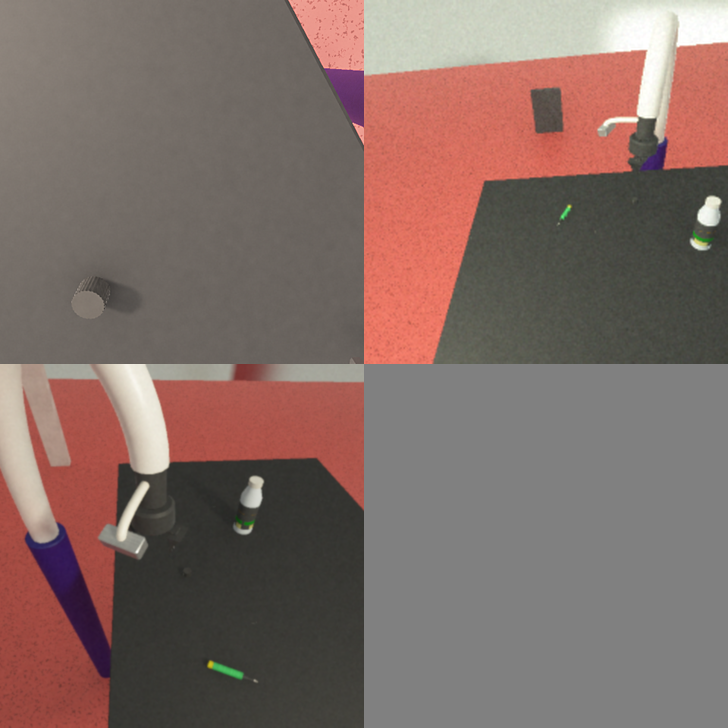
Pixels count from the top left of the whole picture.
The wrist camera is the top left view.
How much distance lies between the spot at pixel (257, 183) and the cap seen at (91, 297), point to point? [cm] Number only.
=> 10.2
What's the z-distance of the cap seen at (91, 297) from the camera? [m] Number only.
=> 0.197
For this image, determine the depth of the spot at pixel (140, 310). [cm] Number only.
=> 21.4
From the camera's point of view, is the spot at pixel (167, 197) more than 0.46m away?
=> no
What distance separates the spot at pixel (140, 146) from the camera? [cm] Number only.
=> 18.6
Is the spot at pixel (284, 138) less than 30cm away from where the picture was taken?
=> yes
